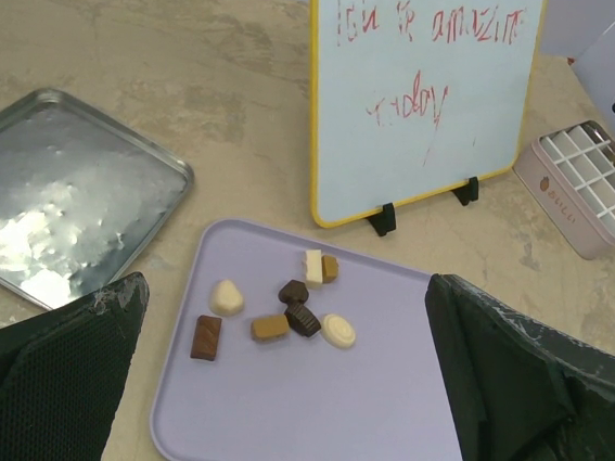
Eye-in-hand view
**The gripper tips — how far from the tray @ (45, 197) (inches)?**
about 14.2 inches

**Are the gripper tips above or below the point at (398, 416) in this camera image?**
above

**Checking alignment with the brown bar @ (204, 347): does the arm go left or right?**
left

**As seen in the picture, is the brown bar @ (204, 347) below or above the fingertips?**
below

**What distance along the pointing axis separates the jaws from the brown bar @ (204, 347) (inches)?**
about 3.6 inches

